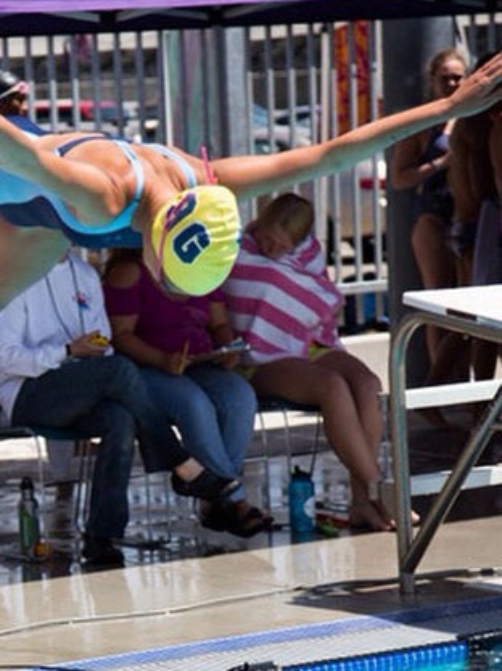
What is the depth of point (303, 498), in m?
16.359
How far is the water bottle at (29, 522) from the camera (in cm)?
1575.0
